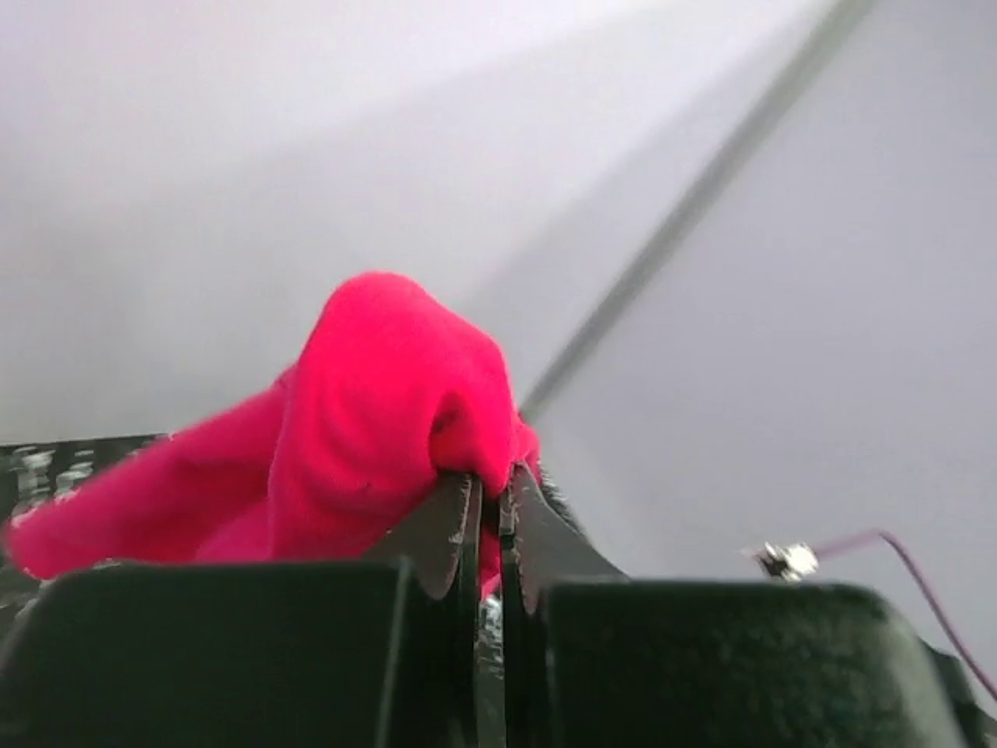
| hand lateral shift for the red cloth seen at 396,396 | 1.9 cm left |
